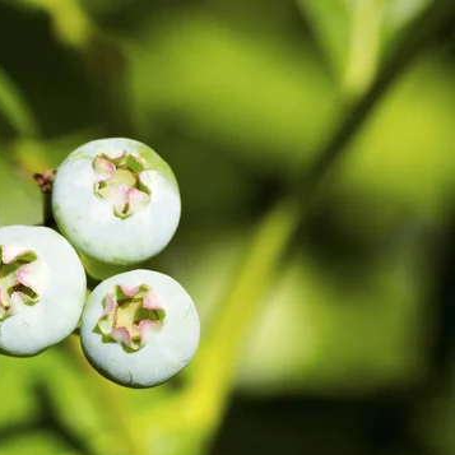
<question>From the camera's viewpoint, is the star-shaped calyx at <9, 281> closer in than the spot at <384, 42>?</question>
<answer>yes</answer>
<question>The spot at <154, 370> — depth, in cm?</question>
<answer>13.8</answer>
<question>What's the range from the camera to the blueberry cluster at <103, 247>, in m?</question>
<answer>0.139</answer>
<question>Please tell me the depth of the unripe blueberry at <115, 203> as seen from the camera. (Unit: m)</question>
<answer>0.139</answer>
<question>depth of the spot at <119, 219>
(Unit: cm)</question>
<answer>14.0</answer>
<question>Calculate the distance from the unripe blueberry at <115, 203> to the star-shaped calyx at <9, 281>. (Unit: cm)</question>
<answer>1.2</answer>
